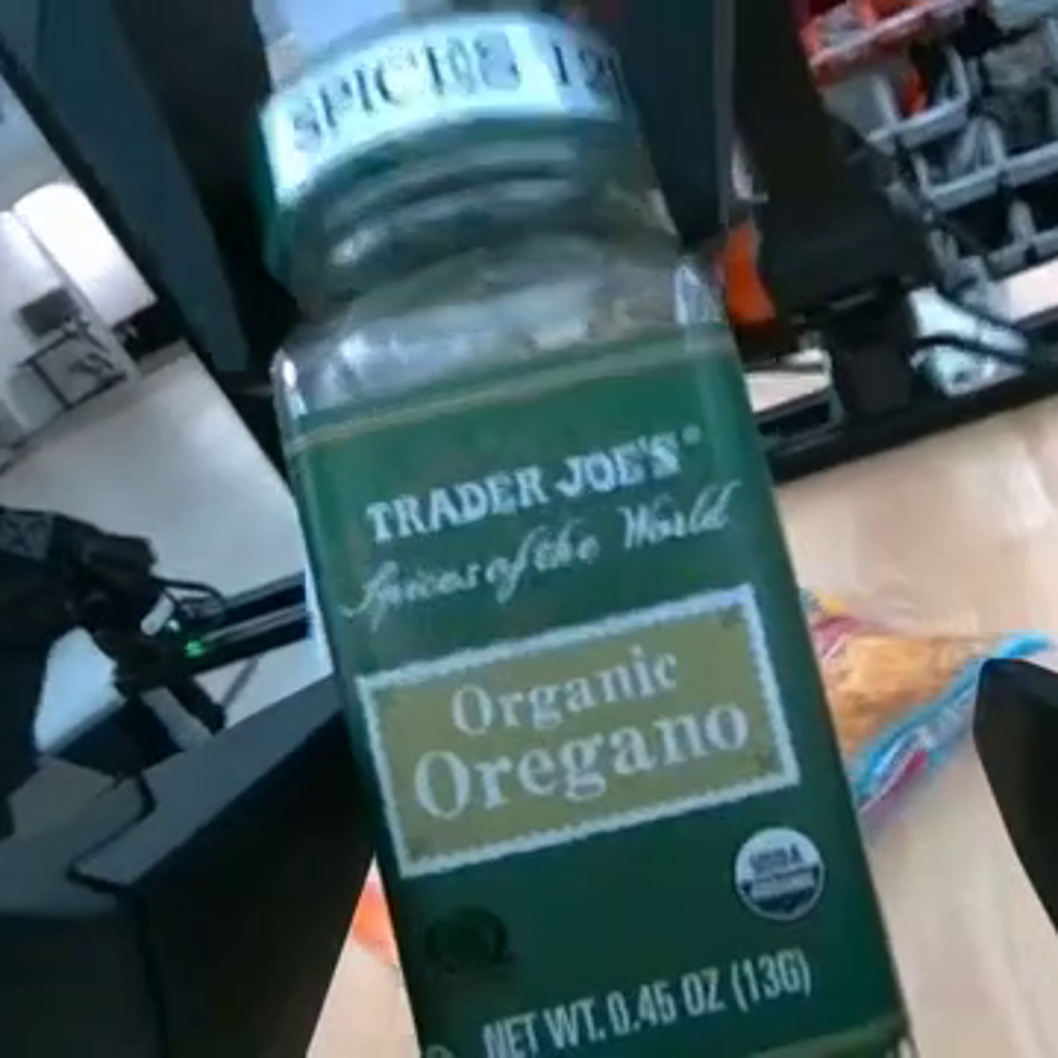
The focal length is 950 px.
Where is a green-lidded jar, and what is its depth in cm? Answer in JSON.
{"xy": [636, 915], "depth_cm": 7.7}
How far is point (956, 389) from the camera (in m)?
0.542
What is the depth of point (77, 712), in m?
0.960
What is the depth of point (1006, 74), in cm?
189.3
